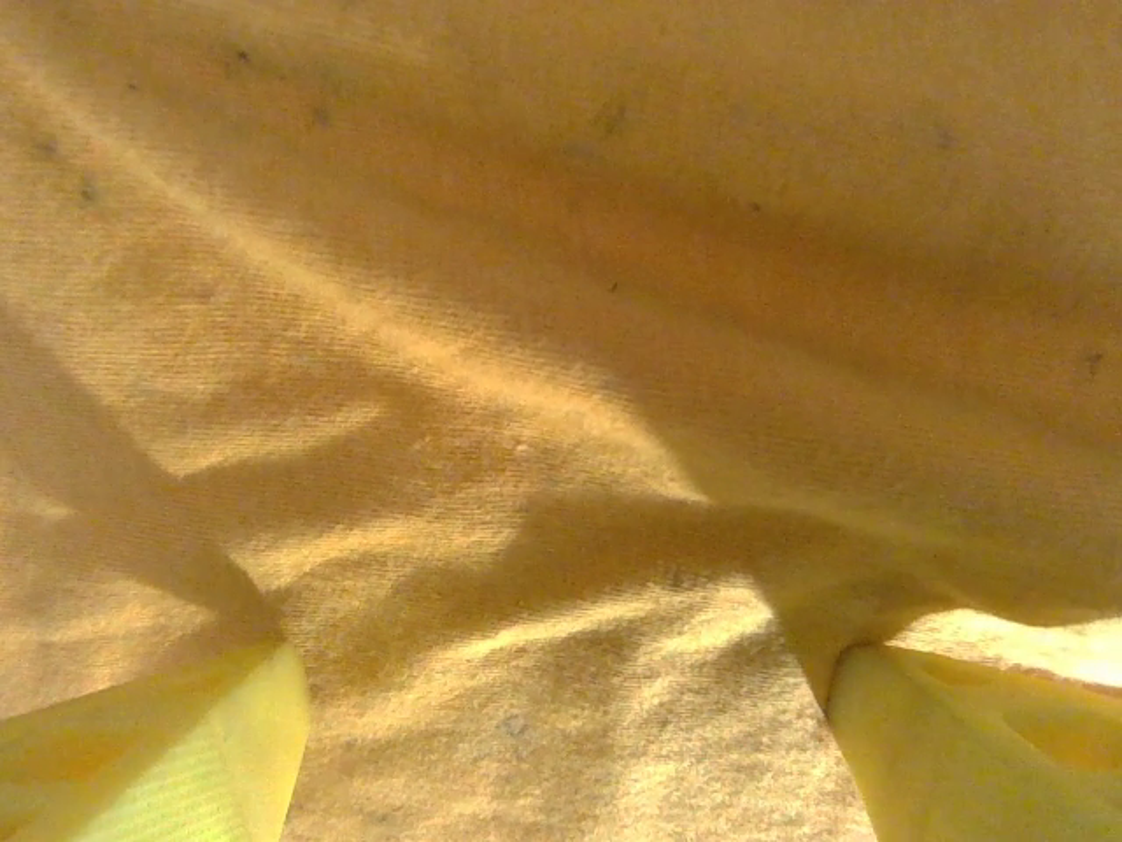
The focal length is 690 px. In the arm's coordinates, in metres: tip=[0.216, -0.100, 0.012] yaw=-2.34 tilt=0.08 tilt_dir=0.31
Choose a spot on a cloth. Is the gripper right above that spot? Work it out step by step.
Cloth: pixel (574, 367)
Spot straight below the gripper: (573, 676)
Error right in the image ~ 0.001 m
Error up in the image ~ 0.044 m
Image right, in the arm's axes = (cos(yaw), sin(yaw)) = (cos(-2.34), sin(-2.34)) = (-0.696, -0.718)
Image up, in the arm's axes = (-sin(yaw), cos(yaw)) = (0.718, -0.696)
Move = error right * image right + error up * image up = 0.001 * (-0.696, -0.718) + 0.044 * (0.718, -0.696) = (0.031, -0.031) m
Target = tip + move = (0.216, -0.100) + (0.031, -0.031) = (0.247, -0.131) m
Length of the move = sqrt(0.031**2 + (-0.031)**2) = 0.044 m
Lined up (within 0.02 m)? 0.044 >= 0.02, so no
